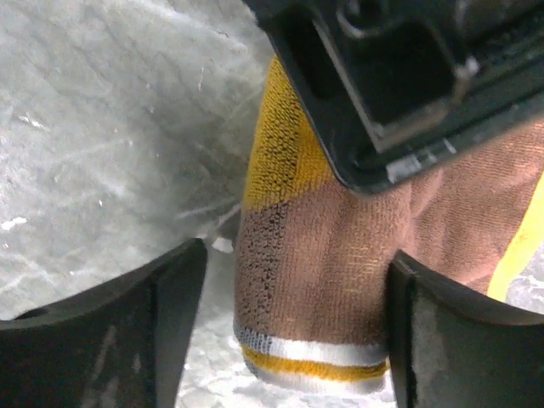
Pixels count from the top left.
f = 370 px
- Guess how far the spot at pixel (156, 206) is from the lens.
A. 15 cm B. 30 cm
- A.
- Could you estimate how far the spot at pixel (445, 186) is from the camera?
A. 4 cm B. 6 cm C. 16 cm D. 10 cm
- C.
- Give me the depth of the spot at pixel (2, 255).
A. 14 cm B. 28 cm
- A.
